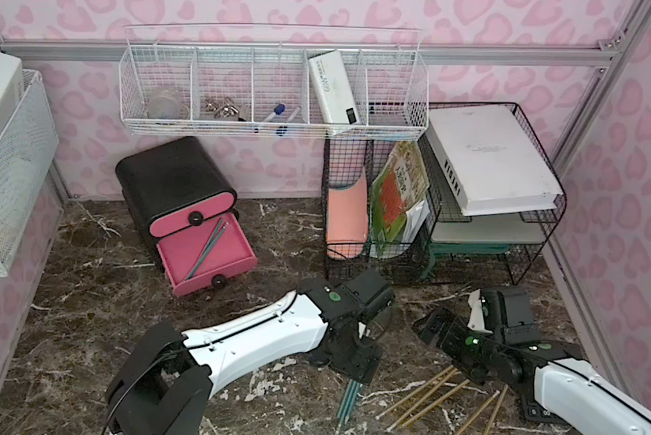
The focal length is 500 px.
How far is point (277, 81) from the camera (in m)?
0.999
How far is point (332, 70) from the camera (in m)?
0.926
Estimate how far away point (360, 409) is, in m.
0.896
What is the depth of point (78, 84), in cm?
104.4
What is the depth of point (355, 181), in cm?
121.7
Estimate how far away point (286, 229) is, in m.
1.172
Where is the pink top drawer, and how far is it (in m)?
(223, 202), 1.003 m
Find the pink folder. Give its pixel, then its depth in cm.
(347, 213), 116.0 cm
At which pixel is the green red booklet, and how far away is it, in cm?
(401, 196), 103.7 cm
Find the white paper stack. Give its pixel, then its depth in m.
(488, 158), 0.951 m
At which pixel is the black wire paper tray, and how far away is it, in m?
(494, 185), 0.903 m
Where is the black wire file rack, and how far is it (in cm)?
(382, 203), 111.9 cm
